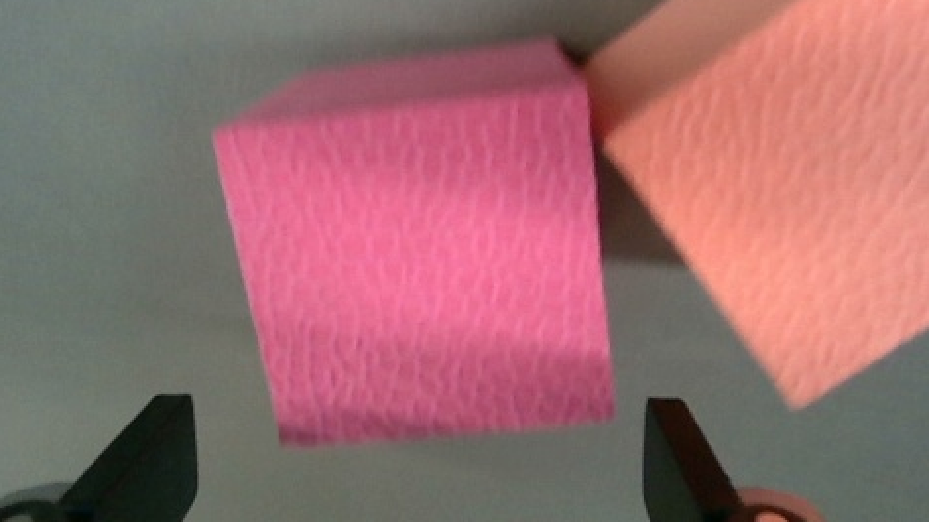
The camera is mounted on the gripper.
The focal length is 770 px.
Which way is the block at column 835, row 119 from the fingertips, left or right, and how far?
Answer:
Maybe 6.7 centimeters to the right.
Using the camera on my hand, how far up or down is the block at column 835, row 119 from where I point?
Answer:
7.1 centimeters up relative to the gripper axis.
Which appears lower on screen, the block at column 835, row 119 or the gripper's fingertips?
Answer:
The gripper's fingertips are lower in the image.
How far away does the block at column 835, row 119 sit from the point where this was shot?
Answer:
The block at column 835, row 119 sits about 11.7 centimeters away.
